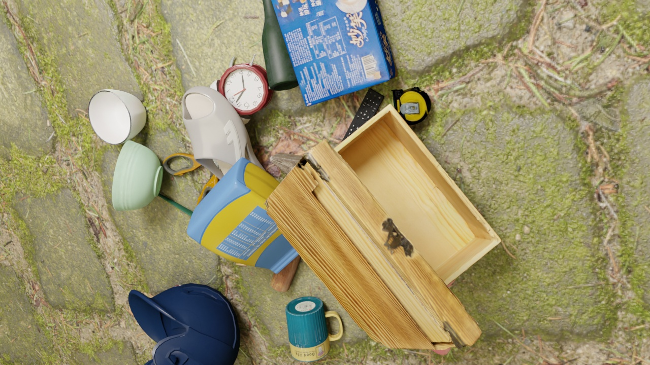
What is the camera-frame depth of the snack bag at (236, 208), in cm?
85.9
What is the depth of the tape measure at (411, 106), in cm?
77.0
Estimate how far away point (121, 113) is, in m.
0.957
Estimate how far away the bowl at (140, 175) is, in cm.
98.4
